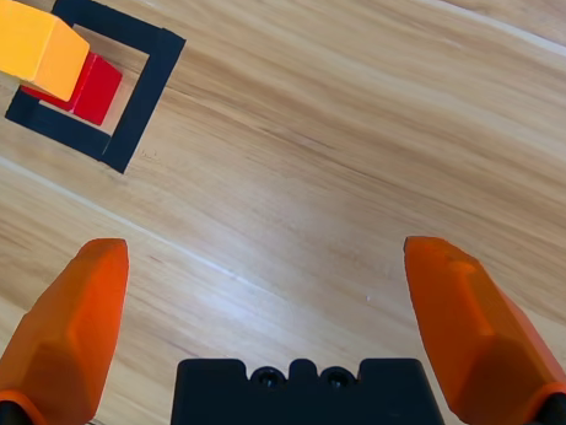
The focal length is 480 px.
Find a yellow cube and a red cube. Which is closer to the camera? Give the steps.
Yellow cube: at (25, 42), depth ≈ 26.0 cm
Red cube: at (98, 79), depth ≈ 31.0 cm
Comparison: 26.0 < 31.0
Closer to the camera: yellow cube
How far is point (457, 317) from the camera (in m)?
0.11
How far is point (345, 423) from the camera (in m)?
0.07
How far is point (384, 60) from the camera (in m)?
0.31
